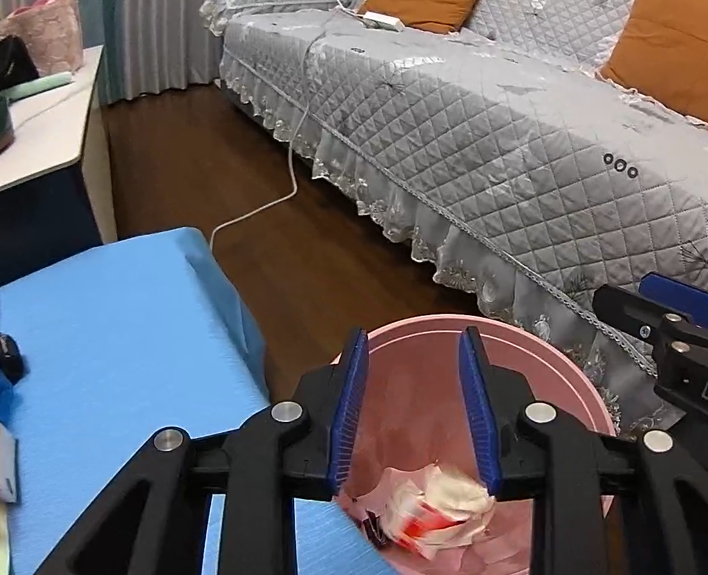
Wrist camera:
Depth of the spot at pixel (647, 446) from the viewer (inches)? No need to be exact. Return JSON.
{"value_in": 2}
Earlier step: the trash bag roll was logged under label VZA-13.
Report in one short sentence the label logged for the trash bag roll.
The trash bag roll was logged under label VZA-13.
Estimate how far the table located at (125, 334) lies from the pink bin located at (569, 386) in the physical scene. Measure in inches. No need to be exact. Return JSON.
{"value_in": 15}
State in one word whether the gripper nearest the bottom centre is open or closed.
Open
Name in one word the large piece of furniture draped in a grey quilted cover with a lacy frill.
Sofa
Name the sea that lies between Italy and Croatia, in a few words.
The Adriatic Sea
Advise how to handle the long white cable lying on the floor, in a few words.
Lift it gently without yanking it.
